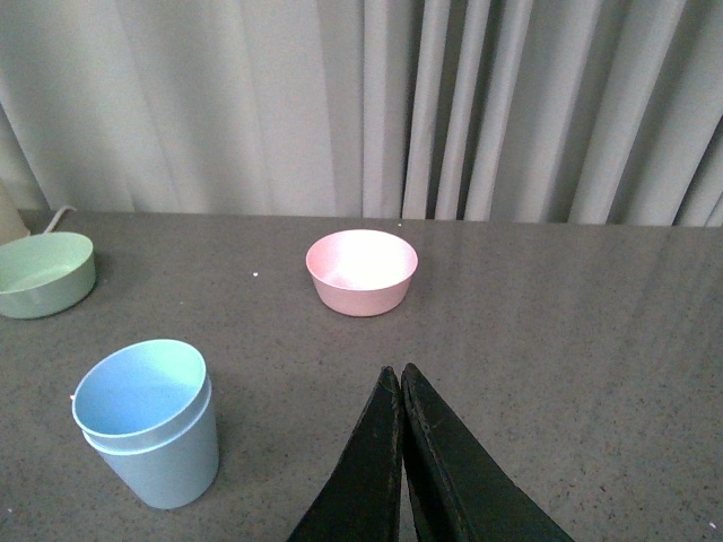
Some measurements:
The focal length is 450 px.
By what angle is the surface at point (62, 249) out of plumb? 23 degrees.
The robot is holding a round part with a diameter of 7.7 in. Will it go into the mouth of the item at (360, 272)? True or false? False.
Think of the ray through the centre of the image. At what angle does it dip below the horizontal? 33 degrees.
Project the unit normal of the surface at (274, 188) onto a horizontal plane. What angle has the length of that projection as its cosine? 5 degrees.
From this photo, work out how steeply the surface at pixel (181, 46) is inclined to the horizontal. 85 degrees.
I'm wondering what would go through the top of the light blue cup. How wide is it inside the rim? 2.8 in.
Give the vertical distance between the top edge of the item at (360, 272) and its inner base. 1.7 in.
